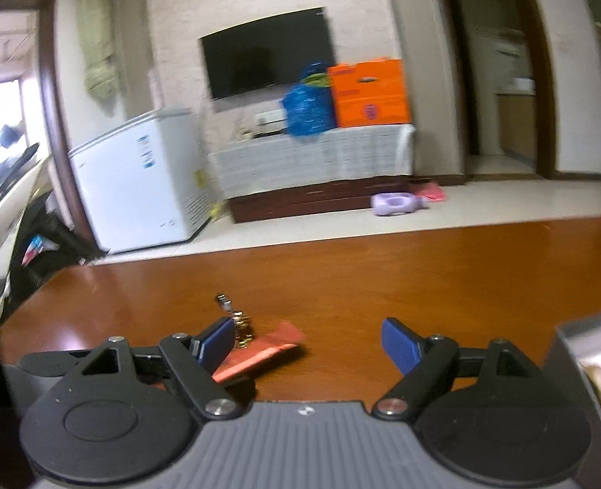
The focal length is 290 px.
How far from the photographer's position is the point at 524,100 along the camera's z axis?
2189 mm

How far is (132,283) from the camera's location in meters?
0.42

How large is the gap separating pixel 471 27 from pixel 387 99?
102.51 inches

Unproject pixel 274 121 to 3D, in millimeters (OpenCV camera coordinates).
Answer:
(-210, -975, 2161)

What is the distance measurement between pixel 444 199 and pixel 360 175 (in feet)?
2.06

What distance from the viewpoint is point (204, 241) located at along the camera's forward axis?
1.92 meters

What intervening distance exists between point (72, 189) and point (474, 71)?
4.46 metres

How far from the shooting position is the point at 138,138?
161.5cm

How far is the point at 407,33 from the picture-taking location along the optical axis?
5.434 ft

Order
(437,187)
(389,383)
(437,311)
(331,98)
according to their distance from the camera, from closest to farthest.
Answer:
1. (389,383)
2. (437,311)
3. (331,98)
4. (437,187)

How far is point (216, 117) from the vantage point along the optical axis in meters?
2.20

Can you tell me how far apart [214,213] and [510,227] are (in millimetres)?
2224

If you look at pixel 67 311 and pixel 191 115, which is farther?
pixel 191 115

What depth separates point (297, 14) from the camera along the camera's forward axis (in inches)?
66.51

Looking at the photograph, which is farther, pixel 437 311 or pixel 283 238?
pixel 283 238

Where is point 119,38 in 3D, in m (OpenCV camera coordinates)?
(-1.745, -2.002, 1.859)

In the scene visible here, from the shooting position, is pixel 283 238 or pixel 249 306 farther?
pixel 283 238

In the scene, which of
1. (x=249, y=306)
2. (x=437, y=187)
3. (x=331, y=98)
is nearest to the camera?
(x=249, y=306)

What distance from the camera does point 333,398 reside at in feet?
0.63

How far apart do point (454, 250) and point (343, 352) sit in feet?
0.70

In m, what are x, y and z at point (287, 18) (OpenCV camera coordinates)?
(-0.107, -1.706, 1.713)

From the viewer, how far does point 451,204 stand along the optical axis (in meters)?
1.76

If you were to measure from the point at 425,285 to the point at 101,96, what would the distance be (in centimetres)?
294.0
